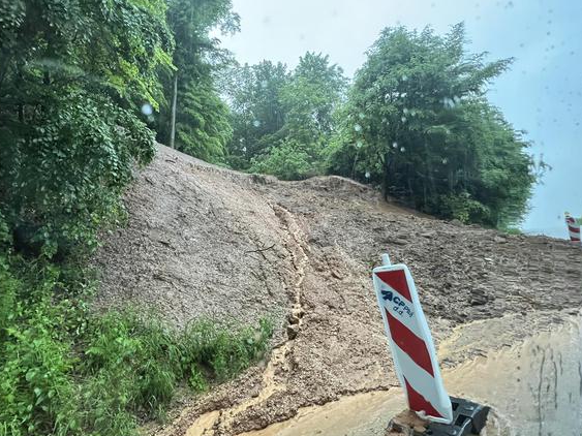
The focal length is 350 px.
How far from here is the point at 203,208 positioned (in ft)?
22.9

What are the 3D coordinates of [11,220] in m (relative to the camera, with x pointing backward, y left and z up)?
(-3.72, 3.05, -0.03)

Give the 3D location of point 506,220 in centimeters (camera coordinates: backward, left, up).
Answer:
(-360, -212, -3)

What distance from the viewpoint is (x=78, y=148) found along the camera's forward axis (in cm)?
371

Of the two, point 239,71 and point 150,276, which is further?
point 239,71

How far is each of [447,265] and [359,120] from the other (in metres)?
4.65

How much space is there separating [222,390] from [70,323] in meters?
1.71

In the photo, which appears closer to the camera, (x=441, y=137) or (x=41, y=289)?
(x=41, y=289)

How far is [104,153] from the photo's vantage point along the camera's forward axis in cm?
382

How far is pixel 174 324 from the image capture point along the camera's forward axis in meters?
4.04

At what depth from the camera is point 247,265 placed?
571 centimetres

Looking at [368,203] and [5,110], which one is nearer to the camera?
[5,110]

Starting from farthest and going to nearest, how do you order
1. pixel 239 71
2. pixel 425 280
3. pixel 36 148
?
1. pixel 239 71
2. pixel 425 280
3. pixel 36 148

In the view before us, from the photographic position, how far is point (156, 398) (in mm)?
3107

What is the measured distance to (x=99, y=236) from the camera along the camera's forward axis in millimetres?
4991

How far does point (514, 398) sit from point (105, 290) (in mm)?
4257

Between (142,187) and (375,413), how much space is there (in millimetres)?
5687

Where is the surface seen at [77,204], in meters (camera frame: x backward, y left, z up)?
(-3.91, 2.44, 0.16)

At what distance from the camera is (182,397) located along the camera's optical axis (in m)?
3.23

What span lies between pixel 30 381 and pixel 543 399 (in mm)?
3600

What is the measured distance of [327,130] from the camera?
12916mm

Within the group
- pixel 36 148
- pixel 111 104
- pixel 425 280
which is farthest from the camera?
pixel 425 280

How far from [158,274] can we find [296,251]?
8.84ft
